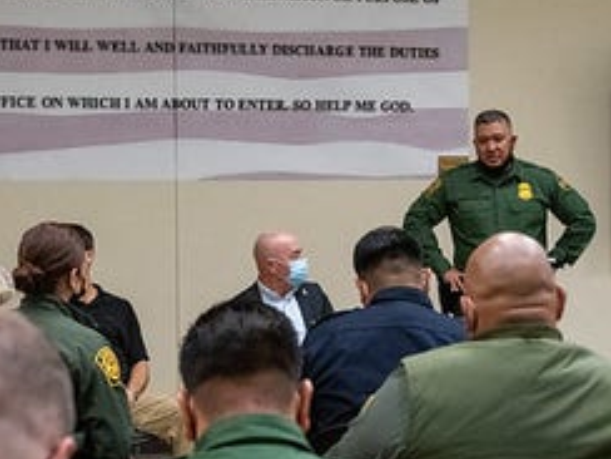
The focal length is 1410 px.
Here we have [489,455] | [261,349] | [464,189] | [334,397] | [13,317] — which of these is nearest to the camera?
[13,317]

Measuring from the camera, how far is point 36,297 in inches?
150

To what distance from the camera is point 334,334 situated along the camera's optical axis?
11.9ft

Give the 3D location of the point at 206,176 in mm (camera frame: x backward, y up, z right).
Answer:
(-6670, 248, -465)

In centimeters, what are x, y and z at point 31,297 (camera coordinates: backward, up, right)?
(-381, -18, -73)

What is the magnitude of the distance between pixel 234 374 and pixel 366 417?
2.17ft

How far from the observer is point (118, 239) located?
661 cm

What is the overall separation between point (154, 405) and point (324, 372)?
7.20 feet

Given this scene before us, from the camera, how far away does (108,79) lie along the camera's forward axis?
21.5ft

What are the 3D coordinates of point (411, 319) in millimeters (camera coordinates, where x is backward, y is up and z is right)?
(-3638, -234, 277)

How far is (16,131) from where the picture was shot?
6490mm

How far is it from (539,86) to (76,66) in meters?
2.27

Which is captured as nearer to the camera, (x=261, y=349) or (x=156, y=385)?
(x=261, y=349)

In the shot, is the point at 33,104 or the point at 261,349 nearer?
the point at 261,349

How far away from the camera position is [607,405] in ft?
8.50

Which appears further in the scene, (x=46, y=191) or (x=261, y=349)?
(x=46, y=191)

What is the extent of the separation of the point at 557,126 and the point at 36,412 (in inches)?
237

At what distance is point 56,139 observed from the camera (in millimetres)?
6523

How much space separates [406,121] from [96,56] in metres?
1.52

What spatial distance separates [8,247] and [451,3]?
242 cm

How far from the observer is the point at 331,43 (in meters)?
6.76

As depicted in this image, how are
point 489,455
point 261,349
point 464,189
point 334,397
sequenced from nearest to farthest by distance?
point 261,349
point 489,455
point 334,397
point 464,189

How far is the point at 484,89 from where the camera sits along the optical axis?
6942 millimetres
